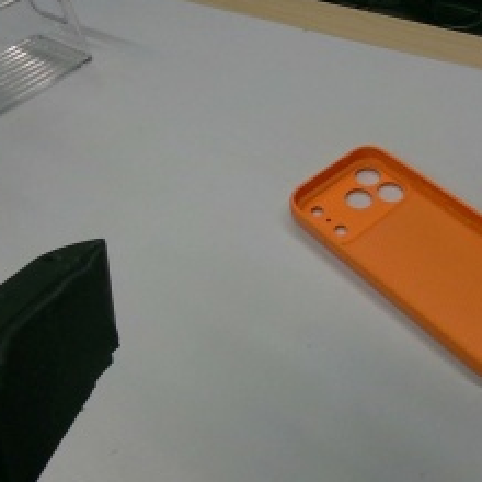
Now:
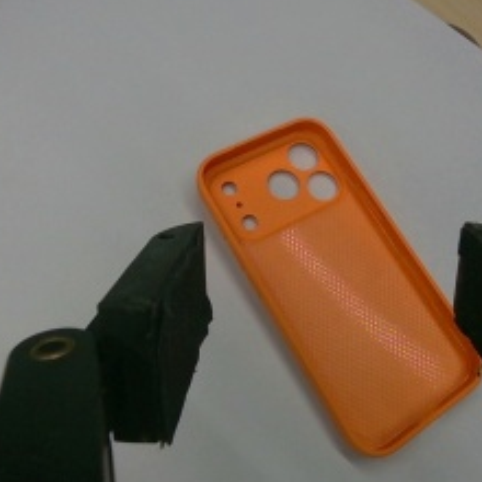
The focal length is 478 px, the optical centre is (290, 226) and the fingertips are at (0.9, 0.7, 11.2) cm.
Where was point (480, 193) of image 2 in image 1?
out of view
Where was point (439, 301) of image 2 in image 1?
out of view
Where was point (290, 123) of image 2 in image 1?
[350, 153]
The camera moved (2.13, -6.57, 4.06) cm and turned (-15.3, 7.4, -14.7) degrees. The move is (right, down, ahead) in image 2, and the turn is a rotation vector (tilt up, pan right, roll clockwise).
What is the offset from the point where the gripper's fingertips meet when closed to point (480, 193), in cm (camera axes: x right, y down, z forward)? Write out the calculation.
In image 1: out of view, so can't triangulate
Estimated depth ≈ 26.4 cm
Right of the camera = (x - centre x) × depth / focal length = (480 - 290) × 26.4 / 478 = 10.5 cm
Down from the camera = (y - centre y) × depth / focal length = (193 - 226) × 26.4 / 478 = -1.8 cm
Offset = (right, down, depth) - fingertips = (10.5, -1.8, 26.4) - (0.9, 0.7, 11.2) = (9.6, -2.5, 15.2) cm
If I closed now, would that point be between the fingertips? no
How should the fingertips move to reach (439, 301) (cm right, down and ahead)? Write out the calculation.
In image 1: out of view, so can't triangulate
Estimated depth ≈ 22.4 cm
Right of the camera = (x - centre x) × depth / focal length = (439 - 290) × 22.4 / 478 = 7.0 cm
Down from the camera = (y - centre y) × depth / focal length = (301 - 226) × 22.4 / 478 = 3.5 cm
Offset = (right, down, depth) - fingertips = (7.0, 3.5, 22.4) - (0.9, 0.7, 11.2) = (6.1, 2.8, 11.2) cm
If I closed now, would that point be between the fingertips? no
